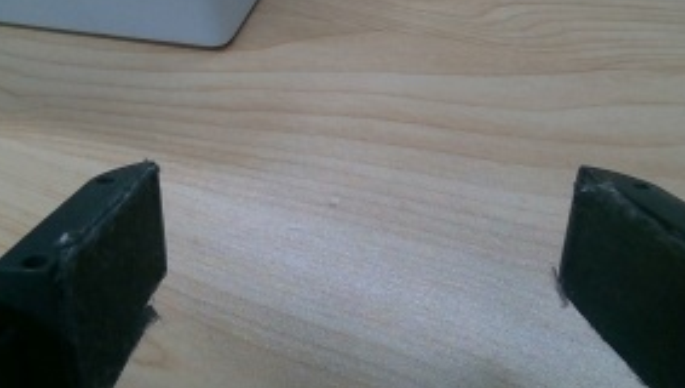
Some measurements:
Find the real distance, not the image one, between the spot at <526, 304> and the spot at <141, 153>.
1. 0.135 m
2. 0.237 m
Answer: 1
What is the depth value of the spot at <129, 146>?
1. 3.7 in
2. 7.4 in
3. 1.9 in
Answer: 2
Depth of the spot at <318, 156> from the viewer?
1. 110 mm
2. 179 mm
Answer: 2
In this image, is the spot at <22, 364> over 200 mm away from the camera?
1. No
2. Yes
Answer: 1
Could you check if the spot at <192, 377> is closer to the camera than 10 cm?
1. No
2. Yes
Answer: 1
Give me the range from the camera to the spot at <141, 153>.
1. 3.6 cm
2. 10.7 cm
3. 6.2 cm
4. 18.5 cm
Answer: 4
